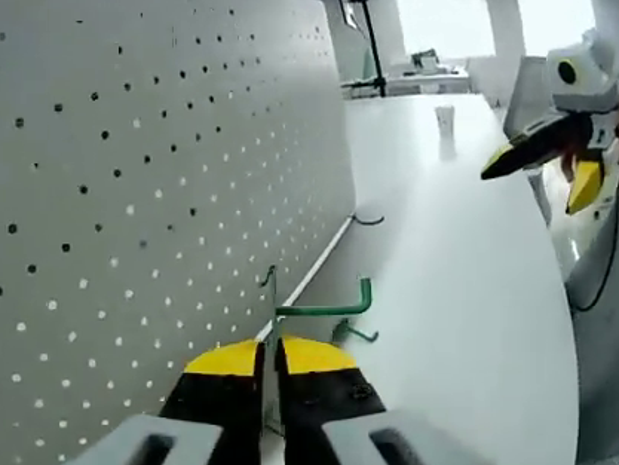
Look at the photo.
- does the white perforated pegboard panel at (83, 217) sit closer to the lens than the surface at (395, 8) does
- yes
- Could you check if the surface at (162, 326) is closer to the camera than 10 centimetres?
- no
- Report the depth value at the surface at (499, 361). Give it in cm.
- 25.6 centimetres
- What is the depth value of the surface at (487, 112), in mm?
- 1148 millimetres
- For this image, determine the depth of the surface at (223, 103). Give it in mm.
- 245 millimetres
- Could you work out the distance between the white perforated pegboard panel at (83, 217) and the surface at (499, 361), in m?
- 0.370 metres
